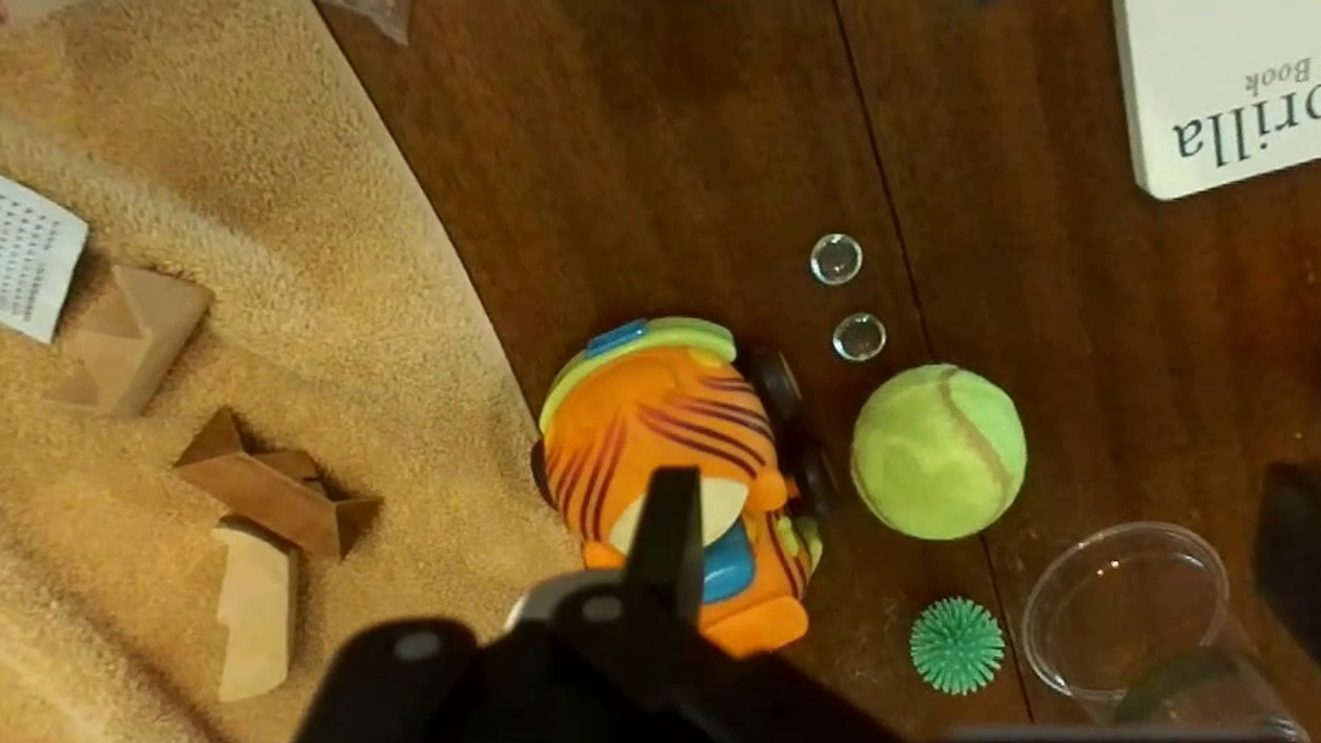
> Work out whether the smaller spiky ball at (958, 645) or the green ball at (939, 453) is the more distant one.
Of the smaller spiky ball at (958, 645) and the green ball at (939, 453), the camera is farther from the smaller spiky ball.
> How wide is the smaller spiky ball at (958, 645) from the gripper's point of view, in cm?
A gripper closing on the smaller spiky ball at (958, 645) needs an opening of about 4 centimeters.
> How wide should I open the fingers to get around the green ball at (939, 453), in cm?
Side to side, the width of the green ball at (939, 453) is about 6 centimeters.
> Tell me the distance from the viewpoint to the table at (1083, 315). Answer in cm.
The table lies at roughly 40 centimeters from the camera.
